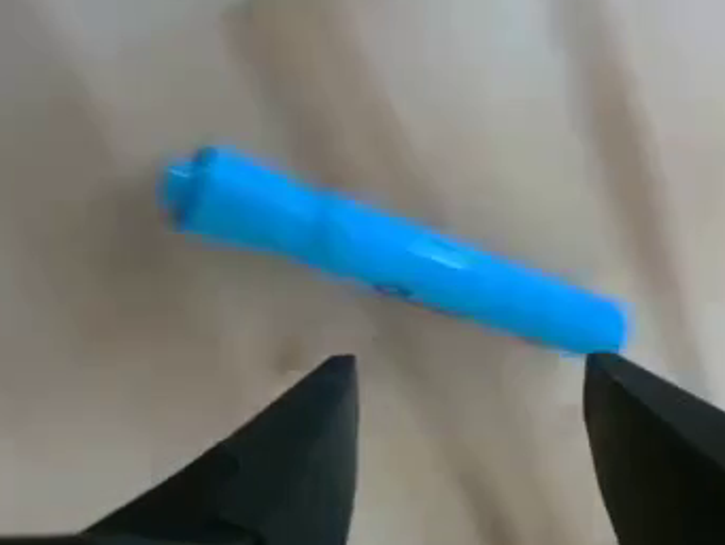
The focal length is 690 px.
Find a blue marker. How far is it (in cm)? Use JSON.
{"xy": [390, 277], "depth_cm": 14.9}
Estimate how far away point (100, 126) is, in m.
0.129
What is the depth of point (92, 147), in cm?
12.9
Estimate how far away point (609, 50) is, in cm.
18.9
